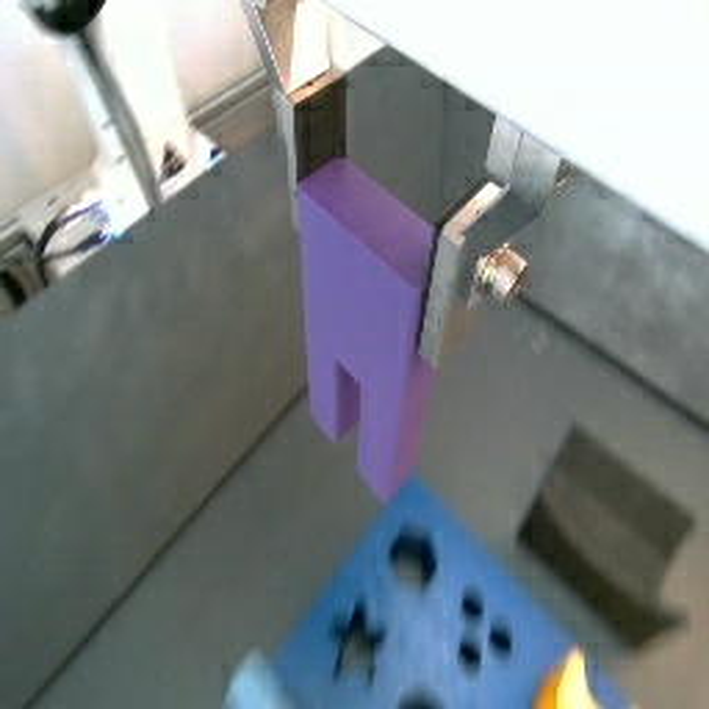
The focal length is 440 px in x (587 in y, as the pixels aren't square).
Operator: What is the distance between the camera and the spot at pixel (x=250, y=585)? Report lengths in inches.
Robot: 16.1 in
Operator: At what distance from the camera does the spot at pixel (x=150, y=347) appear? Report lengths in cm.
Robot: 41.5 cm
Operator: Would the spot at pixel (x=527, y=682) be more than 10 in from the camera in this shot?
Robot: yep
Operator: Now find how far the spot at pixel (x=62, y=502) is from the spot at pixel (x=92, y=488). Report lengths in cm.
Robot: 2.4 cm
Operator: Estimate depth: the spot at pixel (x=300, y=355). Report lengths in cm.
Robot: 50.5 cm
